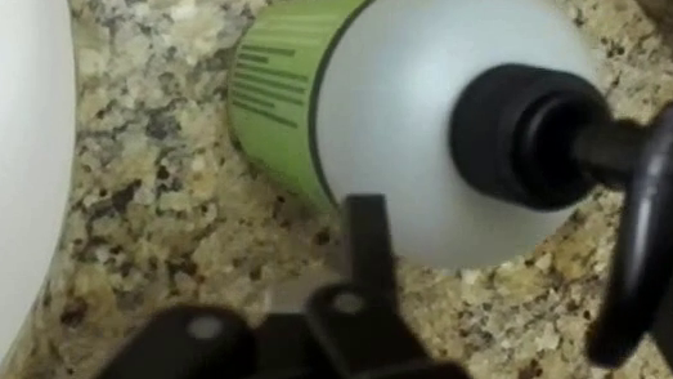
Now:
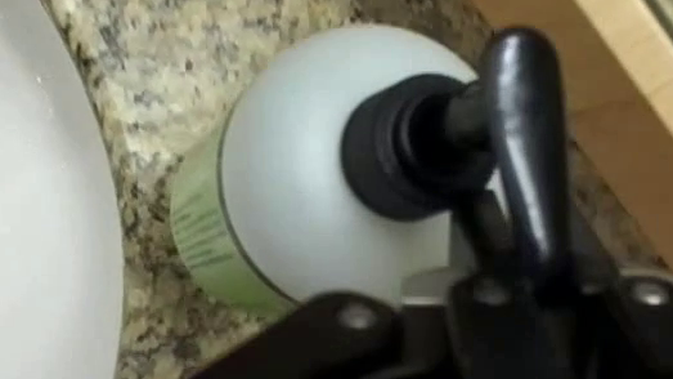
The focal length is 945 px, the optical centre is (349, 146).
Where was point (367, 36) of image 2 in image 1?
moved
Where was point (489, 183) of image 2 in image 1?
moved
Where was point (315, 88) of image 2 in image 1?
moved
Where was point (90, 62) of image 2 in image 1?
out of view
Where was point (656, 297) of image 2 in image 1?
on the gripper
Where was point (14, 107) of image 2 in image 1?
out of view
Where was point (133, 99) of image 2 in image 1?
out of view
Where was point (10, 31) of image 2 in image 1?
out of view
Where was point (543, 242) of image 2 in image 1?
on the gripper
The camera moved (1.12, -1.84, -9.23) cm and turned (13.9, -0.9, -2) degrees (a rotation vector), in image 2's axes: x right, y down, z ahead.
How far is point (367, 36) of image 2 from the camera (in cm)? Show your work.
Same point in image 1: it moved, so can't triangulate
Estimated depth ≈ 19.7 cm
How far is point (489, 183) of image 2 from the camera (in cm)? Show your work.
Same point in image 1: it moved, so can't triangulate
Estimated depth ≈ 17.0 cm
